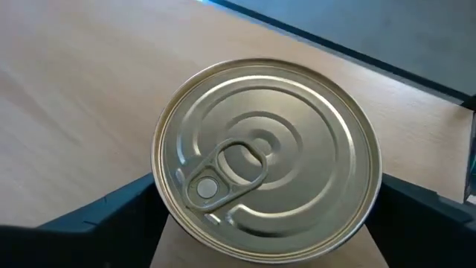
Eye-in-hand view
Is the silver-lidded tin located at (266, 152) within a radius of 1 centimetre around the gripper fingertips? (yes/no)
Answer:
no
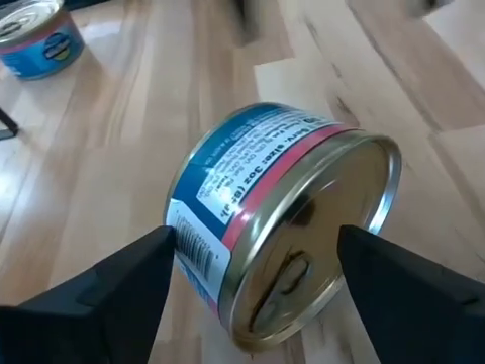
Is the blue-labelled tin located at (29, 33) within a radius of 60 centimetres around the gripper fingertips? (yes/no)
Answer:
yes
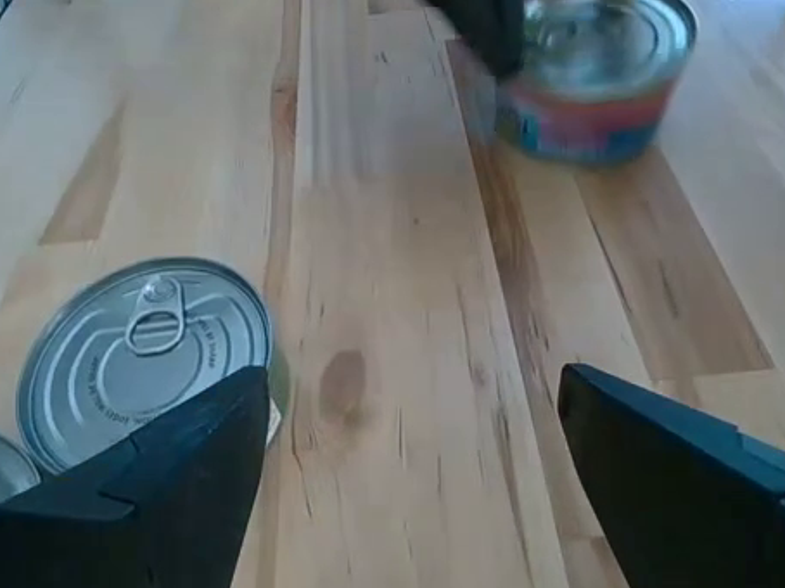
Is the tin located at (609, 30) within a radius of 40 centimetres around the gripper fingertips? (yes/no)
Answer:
yes
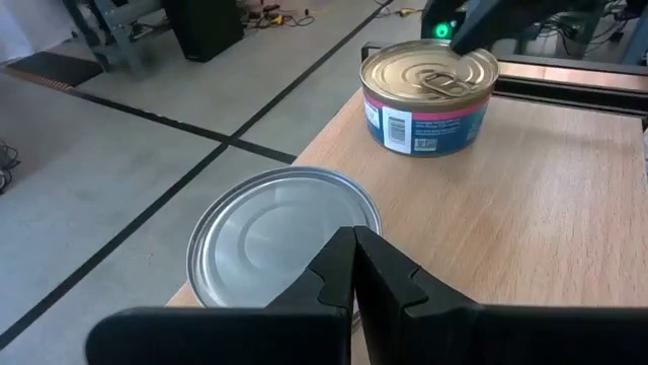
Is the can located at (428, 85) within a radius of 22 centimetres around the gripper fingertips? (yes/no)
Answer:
yes
